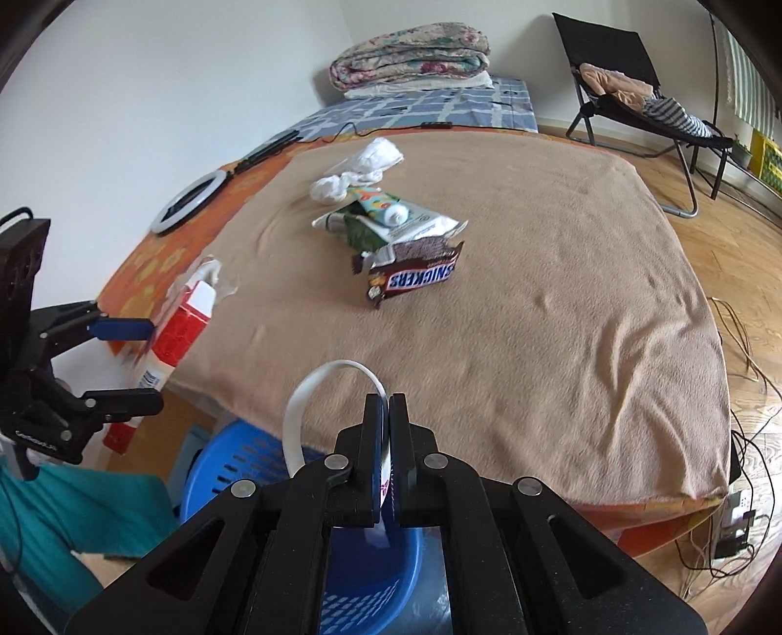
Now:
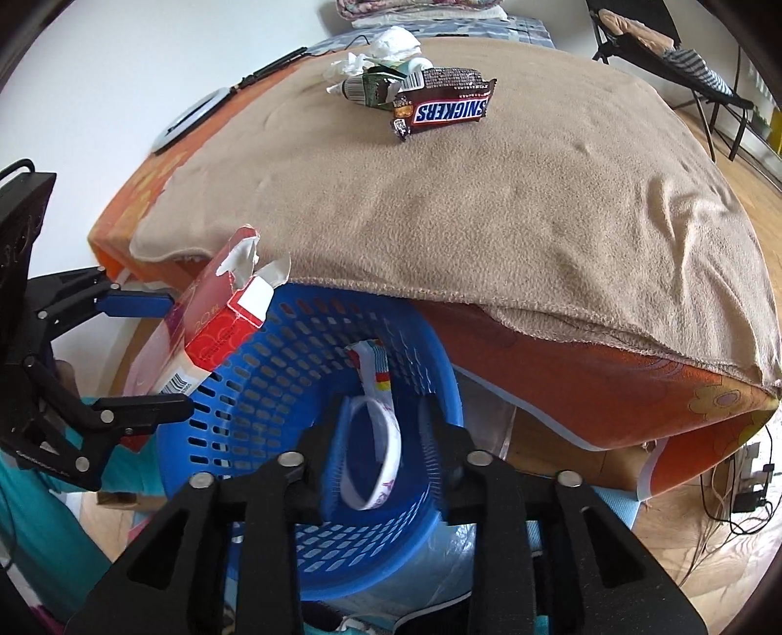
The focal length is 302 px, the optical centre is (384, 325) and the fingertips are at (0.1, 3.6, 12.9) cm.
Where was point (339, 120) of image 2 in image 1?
[323, 264]
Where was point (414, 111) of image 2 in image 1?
[387, 280]
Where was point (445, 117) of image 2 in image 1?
[415, 283]
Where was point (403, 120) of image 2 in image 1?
[378, 287]
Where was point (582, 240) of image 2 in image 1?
[519, 417]
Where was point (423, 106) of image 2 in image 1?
[395, 275]
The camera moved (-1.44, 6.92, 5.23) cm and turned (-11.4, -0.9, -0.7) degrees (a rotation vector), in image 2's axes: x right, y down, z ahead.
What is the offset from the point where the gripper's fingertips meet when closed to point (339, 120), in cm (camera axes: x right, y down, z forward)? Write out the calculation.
Same point in image 1: (323, 264)
Lens distortion: too large to triangulate
Depth: about 23.1 cm
Right of the camera: about -4.2 cm
Down from the camera: about -19.1 cm
Offset = (right, down, depth) - fingertips = (-4.2, -19.1, 23.1) - (0.1, 3.6, 12.9) = (-4.3, -22.7, 10.2) cm
Between the fingers? no
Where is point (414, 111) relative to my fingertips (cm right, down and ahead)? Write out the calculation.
Same point in image 1: (387, 280)
Lens distortion: too large to triangulate
Depth: about 17.1 cm
Right of the camera: about 2.1 cm
Down from the camera: about -14.9 cm
Offset = (right, down, depth) - fingertips = (2.1, -14.9, 17.1) - (0.1, 3.6, 12.9) = (2.0, -18.5, 4.2) cm
Between the fingers? no
